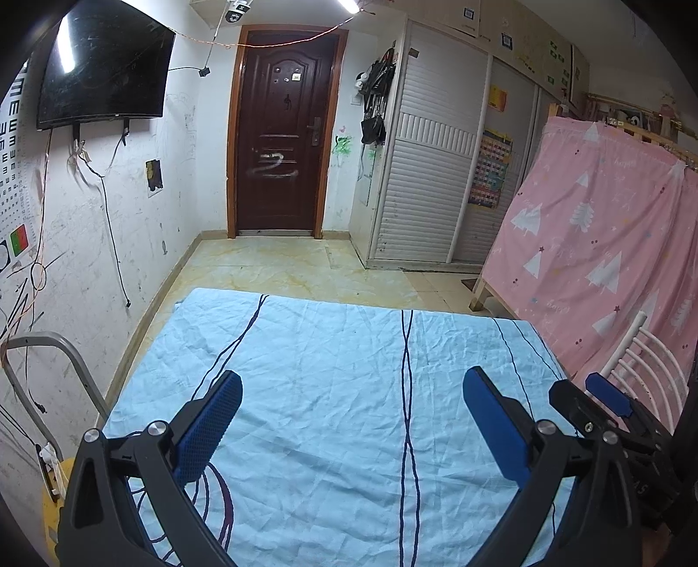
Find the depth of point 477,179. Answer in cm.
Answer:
189.2 centimeters
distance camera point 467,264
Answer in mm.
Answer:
2310 millimeters
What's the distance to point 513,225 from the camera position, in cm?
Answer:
142.5 centimeters
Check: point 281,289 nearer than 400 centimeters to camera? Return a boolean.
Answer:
true
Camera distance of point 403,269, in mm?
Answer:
2195 millimeters
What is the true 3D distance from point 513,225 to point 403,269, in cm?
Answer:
99.5 centimeters
